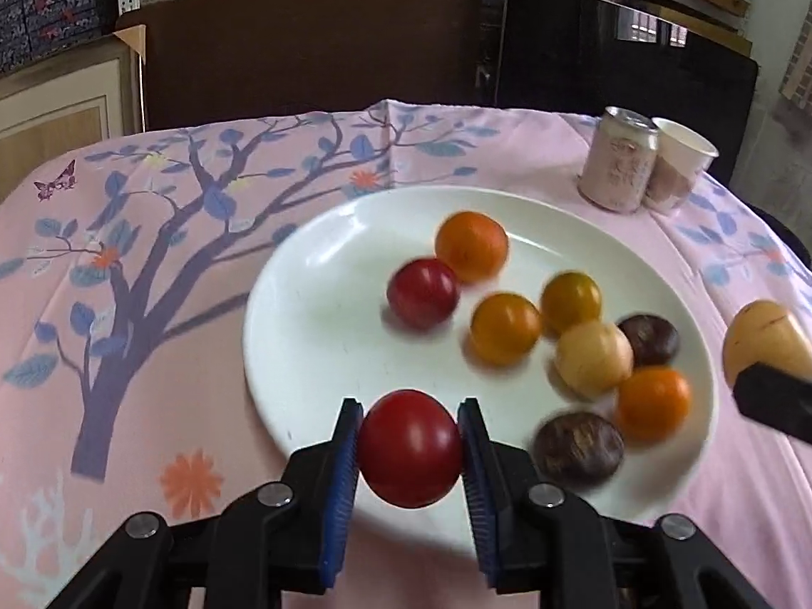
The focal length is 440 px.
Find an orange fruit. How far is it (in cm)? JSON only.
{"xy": [472, 242], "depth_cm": 25.3}
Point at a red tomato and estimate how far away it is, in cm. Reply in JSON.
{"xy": [408, 448], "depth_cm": 10.2}
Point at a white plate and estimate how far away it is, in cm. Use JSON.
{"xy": [321, 341], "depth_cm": 23.0}
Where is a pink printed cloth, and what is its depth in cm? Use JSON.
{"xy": [68, 393], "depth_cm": 19.3}
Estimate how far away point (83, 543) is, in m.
0.138
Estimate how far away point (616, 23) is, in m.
0.863
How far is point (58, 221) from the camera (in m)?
0.310
